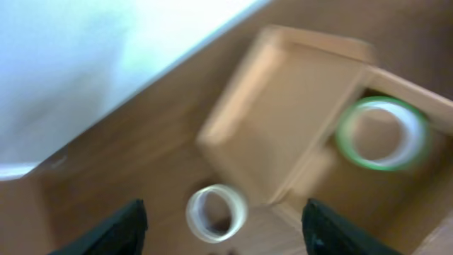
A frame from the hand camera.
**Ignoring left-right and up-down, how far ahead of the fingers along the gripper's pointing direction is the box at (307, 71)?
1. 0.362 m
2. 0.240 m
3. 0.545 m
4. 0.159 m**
2

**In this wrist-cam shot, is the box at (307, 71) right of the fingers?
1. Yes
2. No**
1

